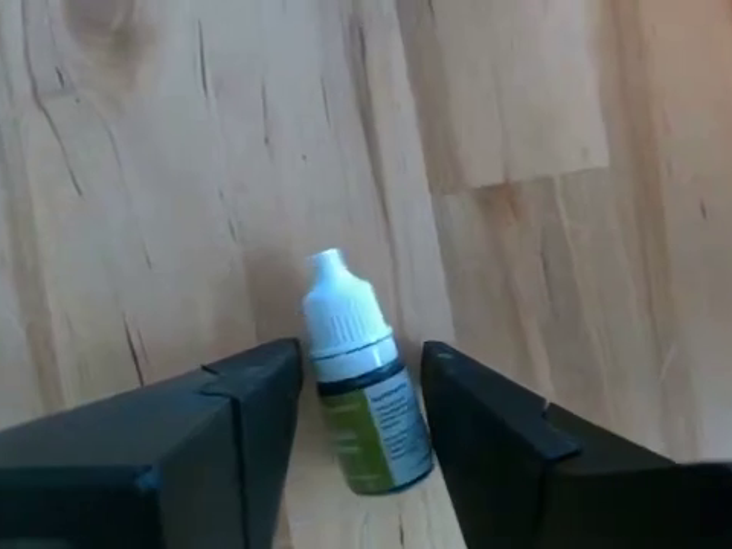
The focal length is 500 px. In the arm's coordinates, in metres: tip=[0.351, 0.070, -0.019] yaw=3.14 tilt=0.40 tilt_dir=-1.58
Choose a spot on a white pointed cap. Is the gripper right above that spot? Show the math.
White pointed cap: at (345, 313)
Spot straight below the gripper: (367, 359)
Gap right in the image ≈ -0.006 m
Gap up in the image ≈ 0.011 m
Image right, in the arm's axes = (cos(yaw), sin(yaw)) = (cos(3.14), sin(3.14)) = (-1.000, 0.002)
Image up, in the arm's axes = (-sin(yaw), cos(yaw)) = (-0.002, -1.000)
Move = gap right × image right + gap up × image up = -0.006 × (-1.000, 0.002) + 0.011 × (-0.002, -1.000) = (0.006, -0.011) m
Target = tip + move = (0.351, 0.070) + (0.006, -0.011) = (0.357, 0.059) m
Length of the move = √(0.006² + (-0.011)²) = 0.013 m
Lined up (within 0.02 m)? 0.013 < 0.02, so yes
